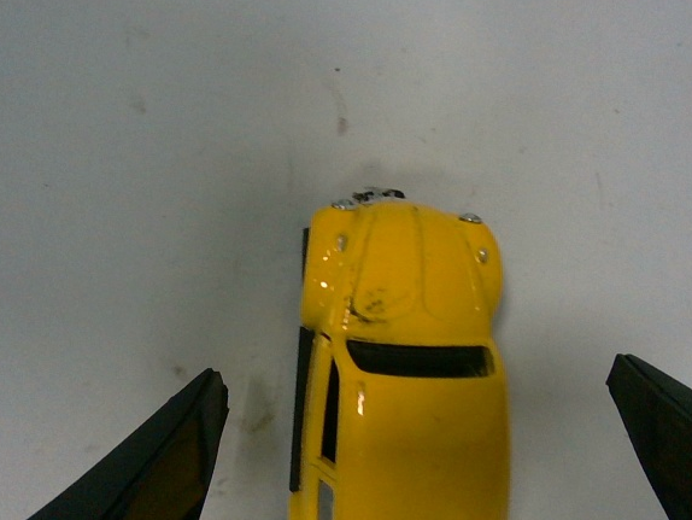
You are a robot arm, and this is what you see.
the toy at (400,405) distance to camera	9.2 cm
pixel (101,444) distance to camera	11.8 cm
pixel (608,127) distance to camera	17.0 cm
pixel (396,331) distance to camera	9.9 cm
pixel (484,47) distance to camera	16.3 cm
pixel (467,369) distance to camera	10.1 cm
